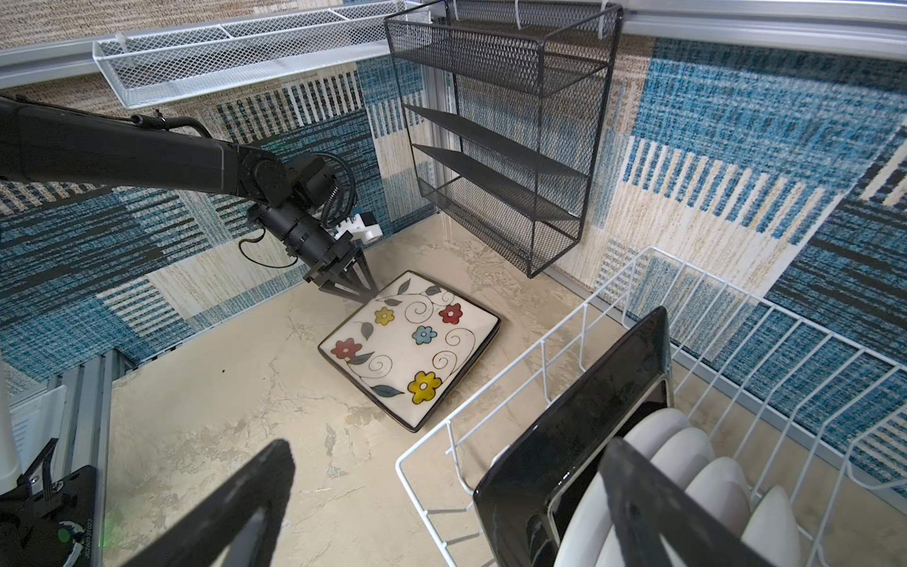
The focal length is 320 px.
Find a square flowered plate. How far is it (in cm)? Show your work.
Location: (411, 341)
Opposite edges: (364, 393), (449, 289)
Size in the image = sqrt((449 - 364)^2 + (393 - 289)^2) = 134 px
True size ≈ 21.5 cm
Distance = focal length * true size / size in the image = 320 * 21.5 / 134 = 51.3 cm
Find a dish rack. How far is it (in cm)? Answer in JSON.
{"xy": [789, 394], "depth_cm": 40.7}
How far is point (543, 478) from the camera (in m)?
0.203
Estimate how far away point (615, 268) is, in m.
0.544
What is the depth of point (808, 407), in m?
0.396
